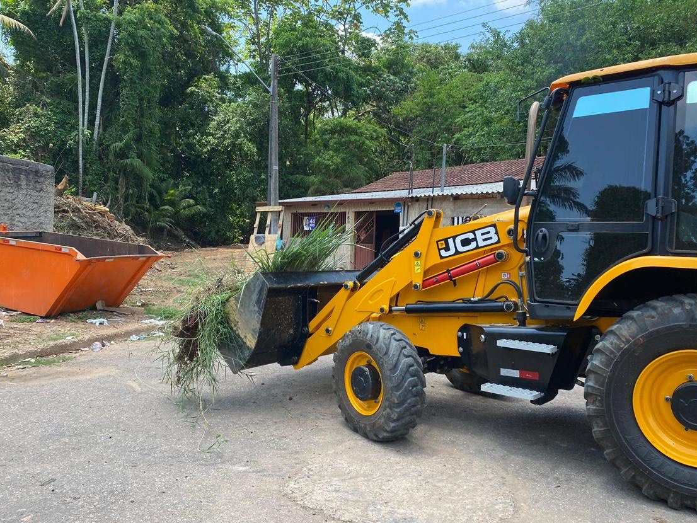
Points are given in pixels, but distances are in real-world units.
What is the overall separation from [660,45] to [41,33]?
23.9 metres

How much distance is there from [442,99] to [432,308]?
23618mm

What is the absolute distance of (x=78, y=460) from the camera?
12.3 ft

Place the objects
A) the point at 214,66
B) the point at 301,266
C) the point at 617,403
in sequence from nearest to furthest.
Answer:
the point at 617,403
the point at 301,266
the point at 214,66

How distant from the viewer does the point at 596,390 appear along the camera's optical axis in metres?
3.18

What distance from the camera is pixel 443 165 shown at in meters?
12.0

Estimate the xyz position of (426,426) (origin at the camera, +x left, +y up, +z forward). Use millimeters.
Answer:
(-644, -1356, 4541)

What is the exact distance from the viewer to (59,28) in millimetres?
23613

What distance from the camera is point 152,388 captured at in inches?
219

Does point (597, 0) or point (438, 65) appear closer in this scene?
point (597, 0)

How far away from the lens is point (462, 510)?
3115mm

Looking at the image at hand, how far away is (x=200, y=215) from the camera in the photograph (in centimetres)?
2804

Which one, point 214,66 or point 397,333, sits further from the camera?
point 214,66

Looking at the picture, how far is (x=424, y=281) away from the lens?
438 cm

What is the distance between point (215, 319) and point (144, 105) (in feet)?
72.5

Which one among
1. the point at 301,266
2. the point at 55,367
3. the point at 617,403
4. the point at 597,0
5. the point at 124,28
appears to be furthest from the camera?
the point at 124,28

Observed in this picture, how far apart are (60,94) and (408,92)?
16954 mm

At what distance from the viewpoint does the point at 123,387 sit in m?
5.55

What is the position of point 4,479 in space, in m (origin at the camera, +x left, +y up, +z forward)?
(2.12, -1.35, 3.44)

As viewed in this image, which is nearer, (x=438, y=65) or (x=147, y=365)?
(x=147, y=365)

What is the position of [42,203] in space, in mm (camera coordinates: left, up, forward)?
(5970, 1138, 10871)

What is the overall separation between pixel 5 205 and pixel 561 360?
1020 cm

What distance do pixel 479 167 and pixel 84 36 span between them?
1698cm
